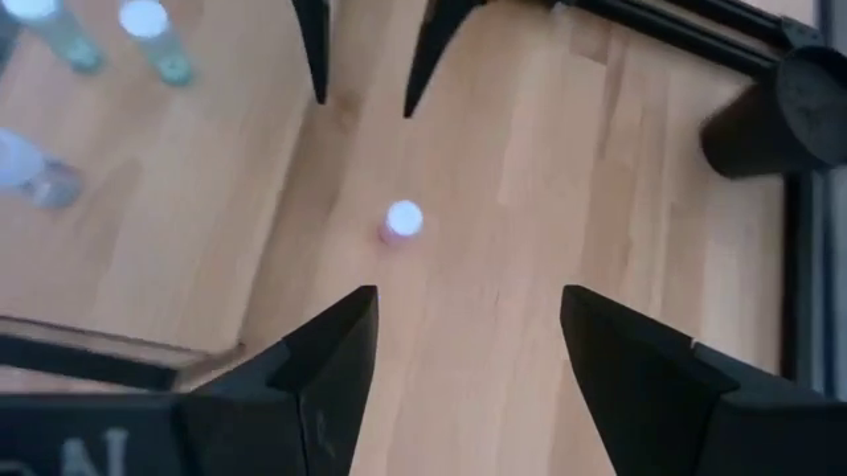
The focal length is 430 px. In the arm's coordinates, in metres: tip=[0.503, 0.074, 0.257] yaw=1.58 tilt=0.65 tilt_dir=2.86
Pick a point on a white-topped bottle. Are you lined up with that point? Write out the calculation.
White-topped bottle: pixel (36, 177)
Where the gripper would land if lowered straight down: (369, 336)
Offset right in the image ≈ -0.205 m
Offset up in the image ≈ 0.083 m
Image right, in the arm's axes = (cos(yaw), sin(yaw)) = (cos(1.58), sin(1.58)) = (-0.009, 1.000)
Image up, in the arm's axes = (-sin(yaw), cos(yaw)) = (-1.000, -0.009)
Move = offset right × image right + offset up × image up = -0.205 × (-0.009, 1.000) + 0.083 × (-1.000, -0.009) = (-0.081, -0.206) m
Goal = tip + move = (0.503, 0.074) + (-0.081, -0.206) = (0.422, -0.132) m
Length of the move = √((-0.081)² + (-0.206)²) = 0.221 m
Lined up (within 0.02 m)? 0.221 ≥ 0.02, so no
